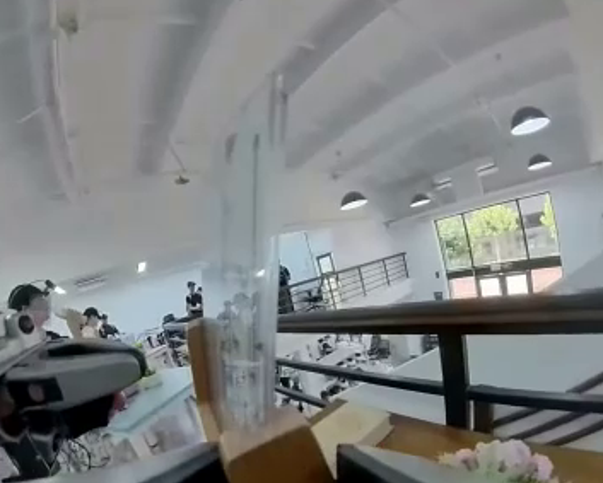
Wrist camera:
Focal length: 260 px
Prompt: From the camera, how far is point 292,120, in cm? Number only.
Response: 435

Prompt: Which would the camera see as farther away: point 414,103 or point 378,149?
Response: point 378,149

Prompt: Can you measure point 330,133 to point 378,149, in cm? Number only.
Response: 122

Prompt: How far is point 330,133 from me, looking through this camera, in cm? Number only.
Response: 490

